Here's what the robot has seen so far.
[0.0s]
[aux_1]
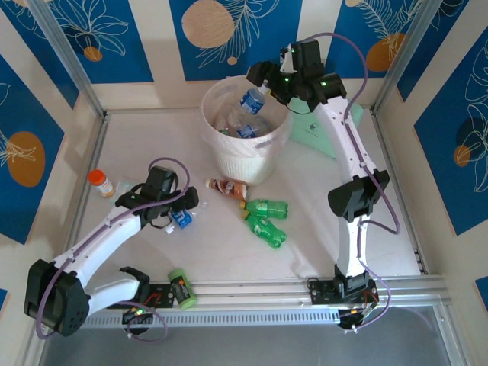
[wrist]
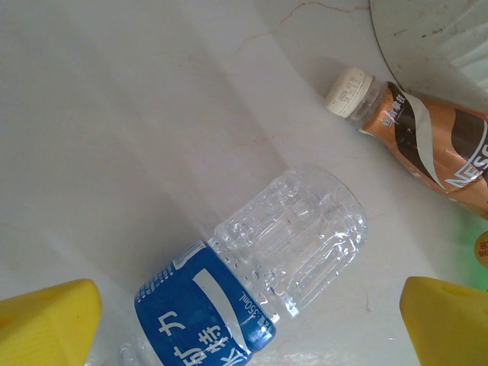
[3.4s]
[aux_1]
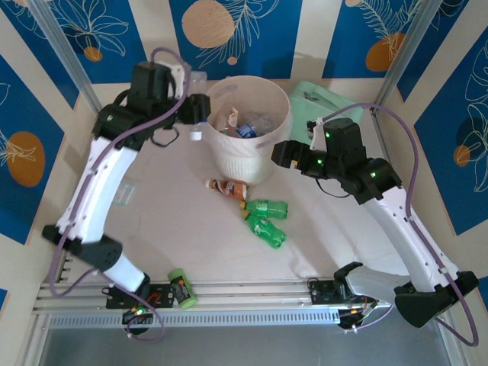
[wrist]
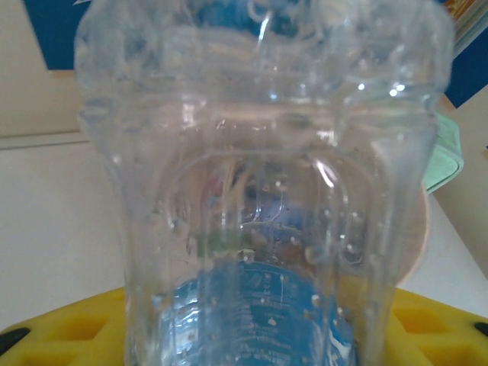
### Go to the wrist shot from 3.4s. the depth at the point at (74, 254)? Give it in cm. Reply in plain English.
I'd say 45.3 centimetres.

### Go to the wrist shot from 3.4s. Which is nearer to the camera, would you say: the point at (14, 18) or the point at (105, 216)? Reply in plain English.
The point at (14, 18) is in front.

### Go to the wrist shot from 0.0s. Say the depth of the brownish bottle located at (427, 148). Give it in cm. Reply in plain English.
Somewhere near 18.7 centimetres.

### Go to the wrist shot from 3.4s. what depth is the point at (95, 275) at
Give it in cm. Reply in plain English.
44.6 centimetres.

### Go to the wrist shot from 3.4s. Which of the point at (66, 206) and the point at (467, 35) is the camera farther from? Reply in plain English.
The farther one is the point at (467, 35).

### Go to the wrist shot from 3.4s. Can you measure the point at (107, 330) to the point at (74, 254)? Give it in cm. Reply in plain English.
Best guess: 45.9 centimetres.

